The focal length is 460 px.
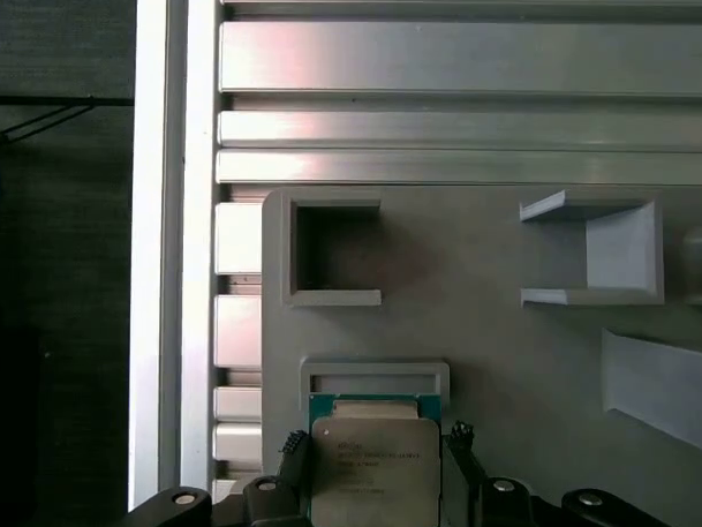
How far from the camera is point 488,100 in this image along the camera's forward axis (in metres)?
0.200

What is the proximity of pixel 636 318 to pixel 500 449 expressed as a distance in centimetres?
7.9

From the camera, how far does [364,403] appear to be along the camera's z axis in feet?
0.520

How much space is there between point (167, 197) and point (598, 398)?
0.665 ft

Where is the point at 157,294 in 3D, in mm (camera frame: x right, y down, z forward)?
(-84, 14, 197)

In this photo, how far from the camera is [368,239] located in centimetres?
19.2

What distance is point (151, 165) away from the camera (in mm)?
199

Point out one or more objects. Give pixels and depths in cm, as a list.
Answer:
- cpu (375,476): 15.2 cm
- grey fixture plate (488,345): 18.9 cm

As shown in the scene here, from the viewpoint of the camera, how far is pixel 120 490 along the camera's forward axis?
1022 mm

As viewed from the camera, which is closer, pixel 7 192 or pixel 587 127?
pixel 587 127

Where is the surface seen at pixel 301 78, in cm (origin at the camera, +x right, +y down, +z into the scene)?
(-2.2, -8.1, 20.0)

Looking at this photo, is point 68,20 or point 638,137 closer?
point 638,137

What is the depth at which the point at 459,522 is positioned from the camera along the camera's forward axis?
4.84 inches

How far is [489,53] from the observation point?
0.198 metres

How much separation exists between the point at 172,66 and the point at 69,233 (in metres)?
1.028

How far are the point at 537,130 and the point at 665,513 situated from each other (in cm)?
17.0

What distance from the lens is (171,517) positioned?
94mm
